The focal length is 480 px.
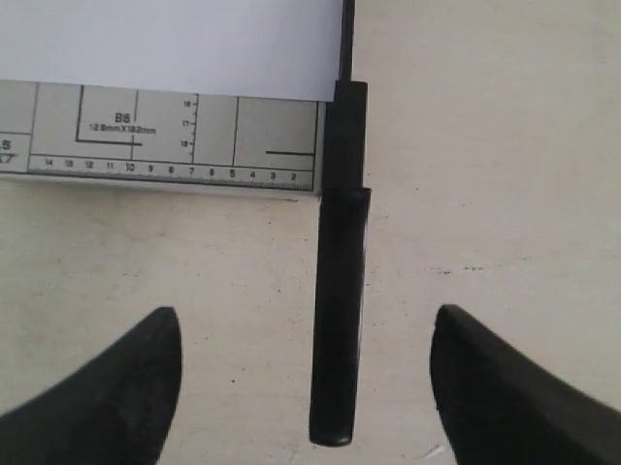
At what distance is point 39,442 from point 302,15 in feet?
0.743

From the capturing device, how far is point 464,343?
99mm

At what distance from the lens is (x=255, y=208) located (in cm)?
27.4

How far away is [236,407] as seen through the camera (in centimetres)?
26.6

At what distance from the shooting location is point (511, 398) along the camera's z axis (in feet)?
0.264

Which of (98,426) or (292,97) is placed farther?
(292,97)

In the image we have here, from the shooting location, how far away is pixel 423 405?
0.262m

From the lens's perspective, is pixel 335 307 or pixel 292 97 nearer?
pixel 335 307

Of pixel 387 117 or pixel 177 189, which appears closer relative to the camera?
pixel 177 189

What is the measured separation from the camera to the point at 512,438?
0.080 m

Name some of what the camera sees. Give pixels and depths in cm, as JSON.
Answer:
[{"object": "blade handle", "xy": [340, 321], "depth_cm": 17.9}]

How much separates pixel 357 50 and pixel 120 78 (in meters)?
0.132

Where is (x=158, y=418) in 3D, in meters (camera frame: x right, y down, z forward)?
(-0.032, 0.044, 0.103)

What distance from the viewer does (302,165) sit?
0.238 metres

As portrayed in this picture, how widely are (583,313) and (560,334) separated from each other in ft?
0.057

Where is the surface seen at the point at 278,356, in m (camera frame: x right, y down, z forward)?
(-0.017, 0.080, 0.267)

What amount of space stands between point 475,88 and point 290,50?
111 millimetres

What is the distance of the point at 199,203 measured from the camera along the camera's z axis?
27.6 centimetres
